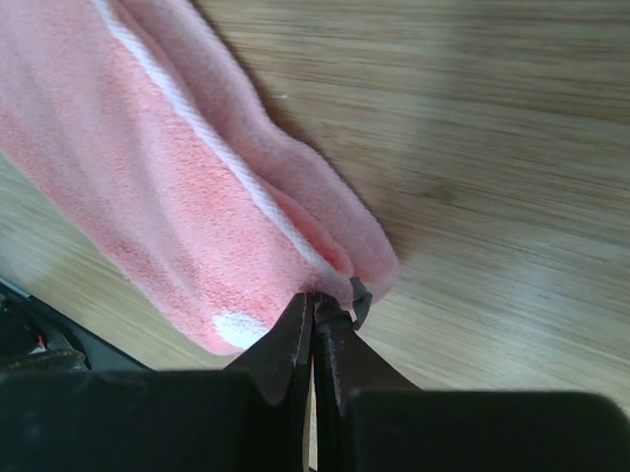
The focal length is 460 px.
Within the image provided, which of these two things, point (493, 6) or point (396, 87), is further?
point (396, 87)

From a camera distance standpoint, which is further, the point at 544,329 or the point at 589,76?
the point at 544,329

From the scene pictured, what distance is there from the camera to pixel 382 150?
0.12 m

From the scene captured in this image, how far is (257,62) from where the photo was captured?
12.9 cm

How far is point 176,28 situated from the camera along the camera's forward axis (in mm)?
130

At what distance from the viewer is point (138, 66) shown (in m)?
0.14

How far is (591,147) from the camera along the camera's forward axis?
0.302 ft

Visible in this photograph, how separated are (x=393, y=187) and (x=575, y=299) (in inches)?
2.17

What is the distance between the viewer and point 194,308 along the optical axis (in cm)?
20.0

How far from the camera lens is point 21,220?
34.3cm

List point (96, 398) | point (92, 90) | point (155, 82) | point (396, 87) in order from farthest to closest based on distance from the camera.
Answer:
point (92, 90), point (155, 82), point (396, 87), point (96, 398)

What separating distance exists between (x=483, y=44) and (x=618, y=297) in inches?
2.67

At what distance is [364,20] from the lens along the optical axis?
10.4 centimetres

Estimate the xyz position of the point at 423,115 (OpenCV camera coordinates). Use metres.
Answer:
(0.026, -0.029, 0.110)

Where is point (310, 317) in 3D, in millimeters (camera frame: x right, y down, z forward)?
(-1, 21, 118)

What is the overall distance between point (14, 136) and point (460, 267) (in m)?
0.20

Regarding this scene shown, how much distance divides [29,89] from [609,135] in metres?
0.19

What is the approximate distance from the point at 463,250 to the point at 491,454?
0.10m

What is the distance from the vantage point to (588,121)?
0.09m

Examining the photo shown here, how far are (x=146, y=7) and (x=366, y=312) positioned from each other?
0.358 feet

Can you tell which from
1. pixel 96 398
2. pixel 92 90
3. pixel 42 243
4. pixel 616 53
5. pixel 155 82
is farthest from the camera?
pixel 42 243

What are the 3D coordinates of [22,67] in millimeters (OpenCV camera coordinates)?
(-108, -62, 172)

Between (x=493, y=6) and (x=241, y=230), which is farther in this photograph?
(x=241, y=230)
